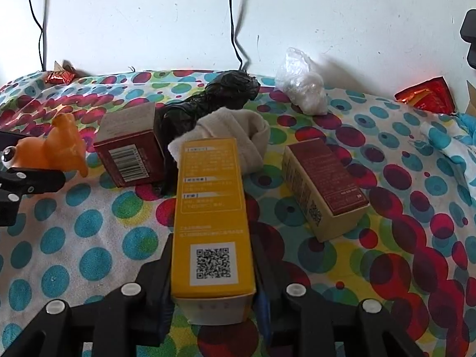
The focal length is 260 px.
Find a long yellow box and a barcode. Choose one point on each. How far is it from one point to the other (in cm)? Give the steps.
Long yellow box: pixel (213, 286), depth: about 8.2 cm
Barcode: pixel (125, 157), depth: about 16.7 cm
Gap across the image: about 7.8 cm
Depth gap = 16.7 - 8.2 = 8.5 cm
Distance = sqrt(gap across the image^2 + depth gap^2) = sqrt(7.8^2 + 8.5^2) = 11.5 cm
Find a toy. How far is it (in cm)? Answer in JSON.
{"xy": [61, 151], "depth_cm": 16.8}
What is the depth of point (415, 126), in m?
0.213
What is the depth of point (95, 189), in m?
0.190
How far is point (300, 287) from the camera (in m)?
0.077
